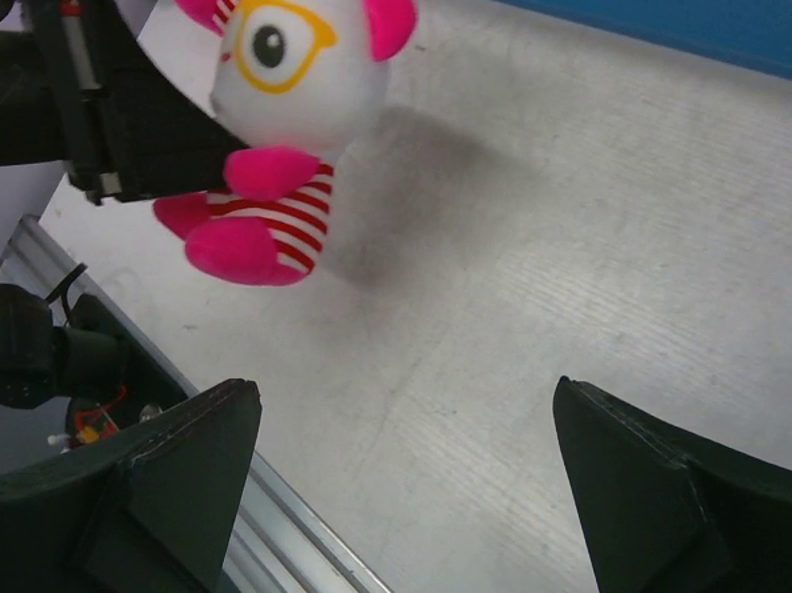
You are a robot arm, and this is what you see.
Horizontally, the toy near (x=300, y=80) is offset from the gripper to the left.
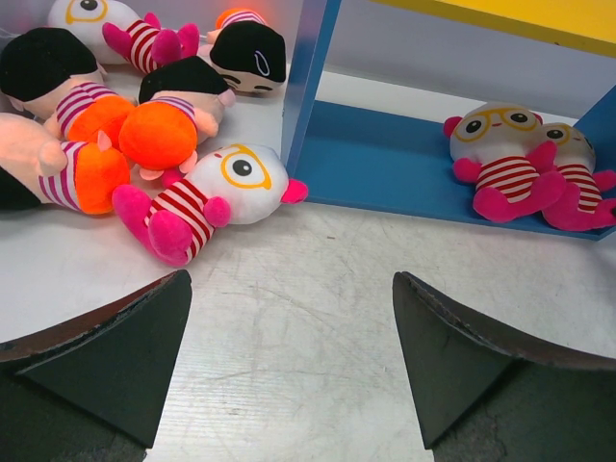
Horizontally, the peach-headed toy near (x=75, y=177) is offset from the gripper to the left.
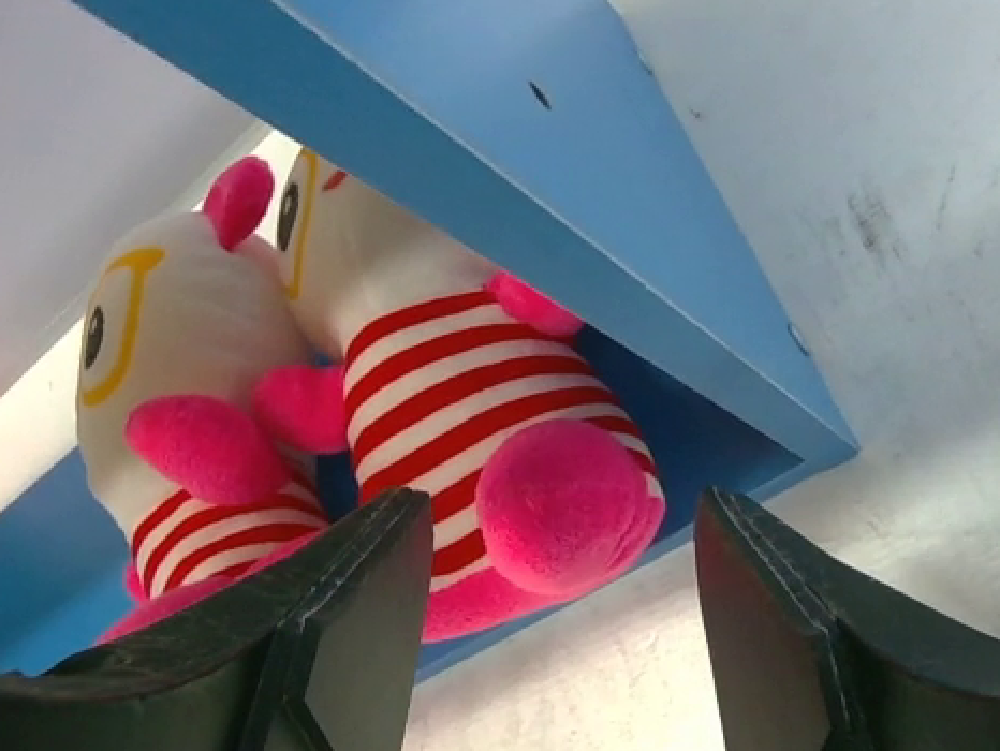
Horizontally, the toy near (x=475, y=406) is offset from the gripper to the left.
